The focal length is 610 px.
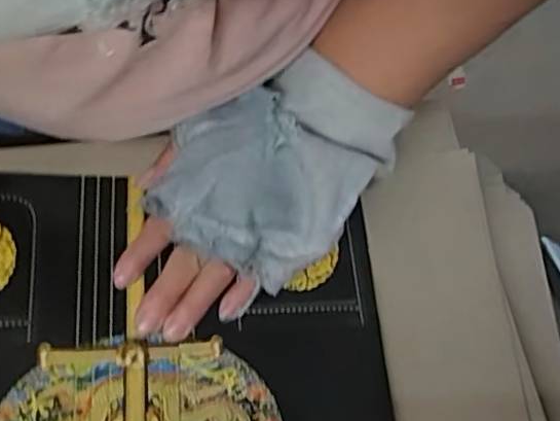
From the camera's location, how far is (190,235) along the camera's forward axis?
0.335 meters

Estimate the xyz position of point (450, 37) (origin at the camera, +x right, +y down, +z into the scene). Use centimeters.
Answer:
(8.3, -8.3, 31.1)

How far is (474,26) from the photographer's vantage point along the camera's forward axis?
306 millimetres

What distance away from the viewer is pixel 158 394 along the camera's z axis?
328mm

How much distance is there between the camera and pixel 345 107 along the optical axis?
34.1 centimetres

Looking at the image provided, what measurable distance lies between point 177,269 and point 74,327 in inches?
2.66

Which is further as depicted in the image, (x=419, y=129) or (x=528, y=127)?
(x=528, y=127)

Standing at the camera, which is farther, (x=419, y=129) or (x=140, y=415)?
(x=419, y=129)

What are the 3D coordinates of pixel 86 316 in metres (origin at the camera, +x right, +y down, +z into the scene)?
(-0.111, 0.061, 0.344)

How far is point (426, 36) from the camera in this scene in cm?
31.3

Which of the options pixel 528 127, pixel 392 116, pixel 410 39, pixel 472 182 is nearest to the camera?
pixel 410 39

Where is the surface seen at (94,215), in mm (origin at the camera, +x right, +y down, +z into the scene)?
(-115, 4, 373)

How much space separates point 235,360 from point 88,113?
15.8 cm

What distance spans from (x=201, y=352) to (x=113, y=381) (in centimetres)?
5.1

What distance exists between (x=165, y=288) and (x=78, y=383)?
70mm

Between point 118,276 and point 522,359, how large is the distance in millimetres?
241

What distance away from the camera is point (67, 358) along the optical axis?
330mm

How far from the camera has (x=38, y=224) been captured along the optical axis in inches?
14.29

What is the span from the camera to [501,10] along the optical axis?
0.978 ft

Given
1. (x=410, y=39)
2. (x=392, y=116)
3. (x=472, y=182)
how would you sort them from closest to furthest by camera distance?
(x=410, y=39) → (x=392, y=116) → (x=472, y=182)

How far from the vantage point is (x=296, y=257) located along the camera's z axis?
1.141ft

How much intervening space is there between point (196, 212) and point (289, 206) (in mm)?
51

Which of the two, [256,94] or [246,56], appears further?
[256,94]
